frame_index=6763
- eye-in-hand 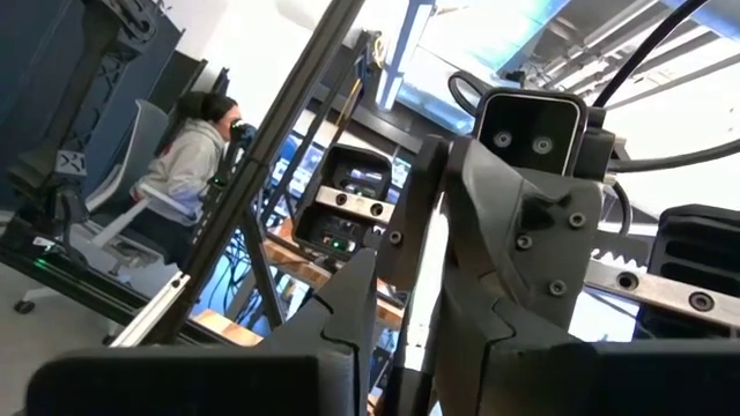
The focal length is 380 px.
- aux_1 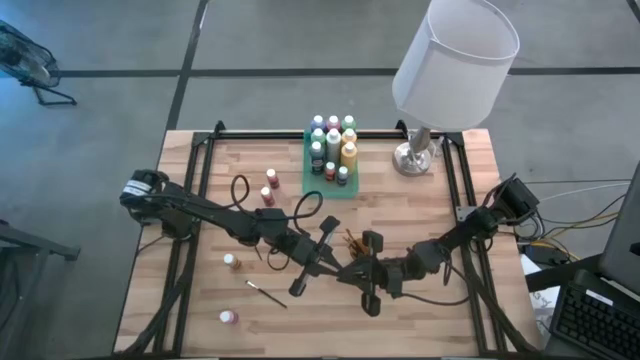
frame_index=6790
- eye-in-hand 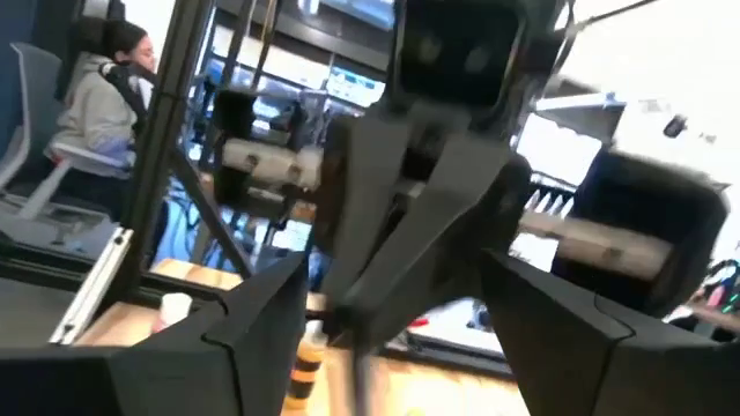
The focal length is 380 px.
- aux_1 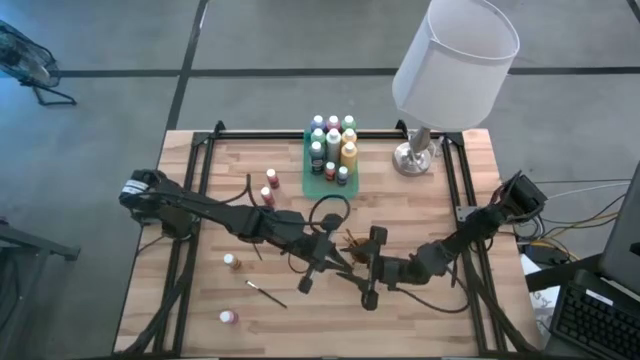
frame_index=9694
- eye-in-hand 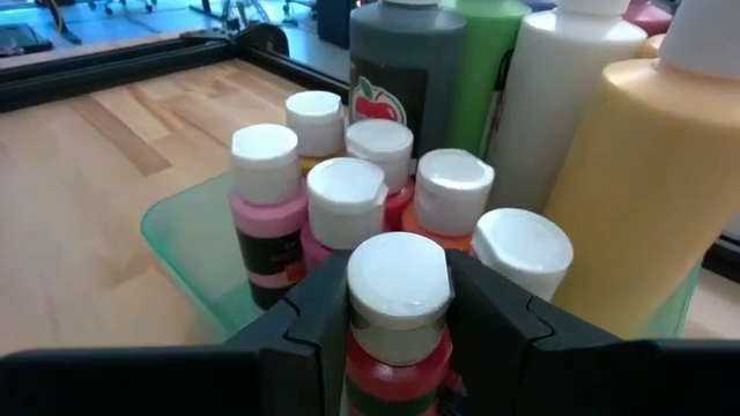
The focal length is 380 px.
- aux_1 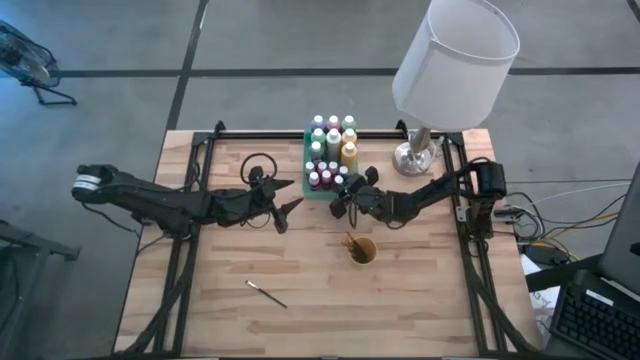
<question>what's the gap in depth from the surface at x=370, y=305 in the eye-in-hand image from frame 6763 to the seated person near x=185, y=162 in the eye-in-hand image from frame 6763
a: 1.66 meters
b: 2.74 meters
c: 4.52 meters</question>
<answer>a</answer>
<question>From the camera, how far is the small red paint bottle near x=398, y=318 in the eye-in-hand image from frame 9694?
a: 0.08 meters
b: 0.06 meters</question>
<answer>a</answer>
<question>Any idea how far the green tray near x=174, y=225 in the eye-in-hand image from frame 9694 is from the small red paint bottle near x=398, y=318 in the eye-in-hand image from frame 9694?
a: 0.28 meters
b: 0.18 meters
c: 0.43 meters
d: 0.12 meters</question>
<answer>d</answer>
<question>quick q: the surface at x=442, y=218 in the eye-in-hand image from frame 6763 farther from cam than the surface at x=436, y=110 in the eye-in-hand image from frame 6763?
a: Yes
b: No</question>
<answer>b</answer>
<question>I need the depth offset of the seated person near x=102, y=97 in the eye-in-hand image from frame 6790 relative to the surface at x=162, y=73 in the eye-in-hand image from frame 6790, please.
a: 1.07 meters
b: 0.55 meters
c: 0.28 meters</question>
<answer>a</answer>
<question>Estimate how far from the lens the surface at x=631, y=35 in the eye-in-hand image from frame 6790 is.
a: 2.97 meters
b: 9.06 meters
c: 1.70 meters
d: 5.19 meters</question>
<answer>a</answer>
